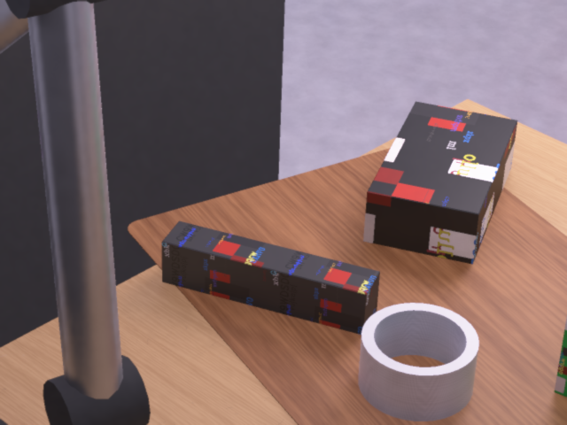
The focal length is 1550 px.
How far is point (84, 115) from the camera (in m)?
0.97
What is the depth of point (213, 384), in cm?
128.5
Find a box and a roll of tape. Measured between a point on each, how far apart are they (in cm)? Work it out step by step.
Box: at (270, 276), depth ≈ 134.9 cm
Roll of tape: at (415, 383), depth ≈ 123.2 cm
Difference in the image plane ≈ 14.1 cm
Depth difference = 134.9 - 123.2 = 11.7 cm
Straight-line distance = √(difference in the image plane² + depth difference²) = √(14.1² + 11.7²) = 18.3 cm
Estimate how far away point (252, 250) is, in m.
1.37
